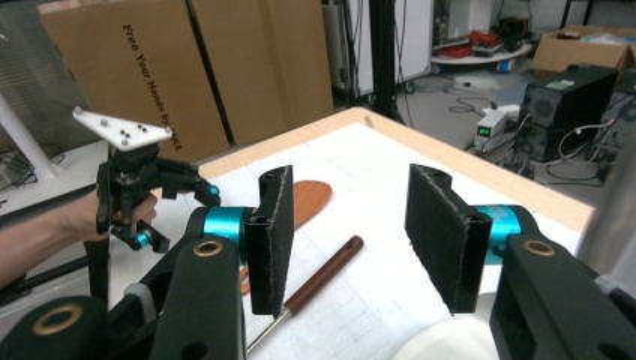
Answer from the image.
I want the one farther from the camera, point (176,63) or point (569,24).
point (569,24)

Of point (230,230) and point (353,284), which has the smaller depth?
point (230,230)

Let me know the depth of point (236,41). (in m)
around 1.88 m

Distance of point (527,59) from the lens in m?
around 2.79 m

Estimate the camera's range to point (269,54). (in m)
around 2.00 m

